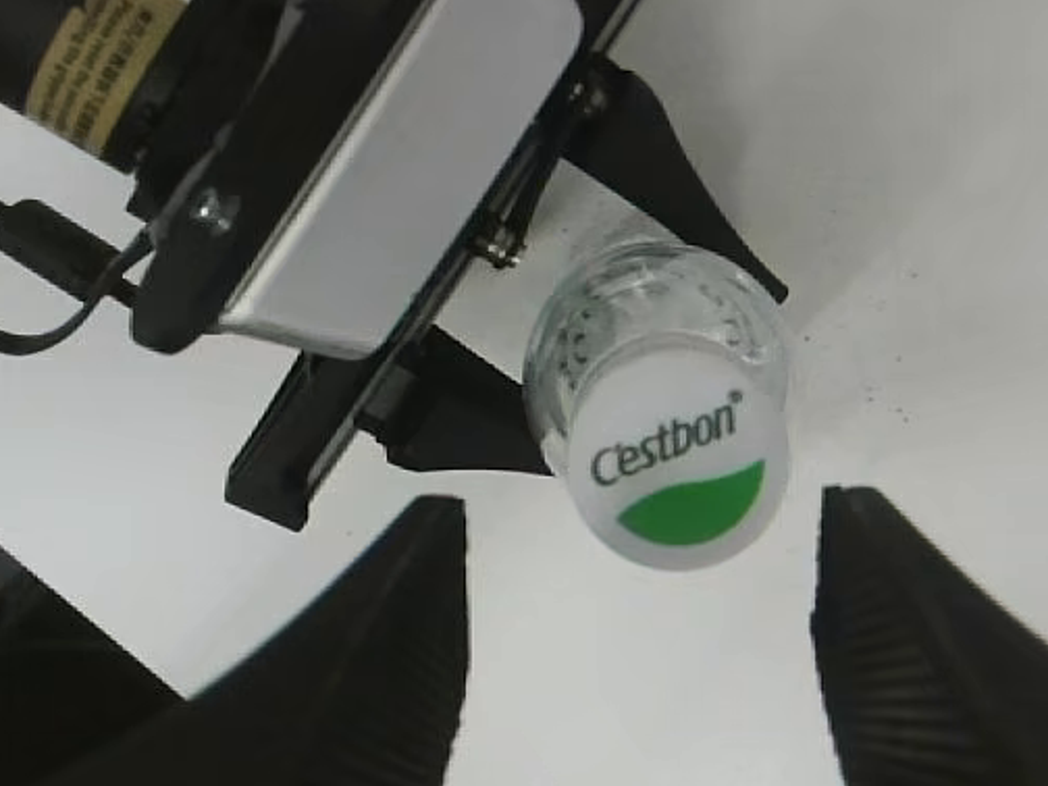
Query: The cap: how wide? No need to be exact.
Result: about 3 cm
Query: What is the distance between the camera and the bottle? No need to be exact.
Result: about 14 cm
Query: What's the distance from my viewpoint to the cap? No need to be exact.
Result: about 14 cm
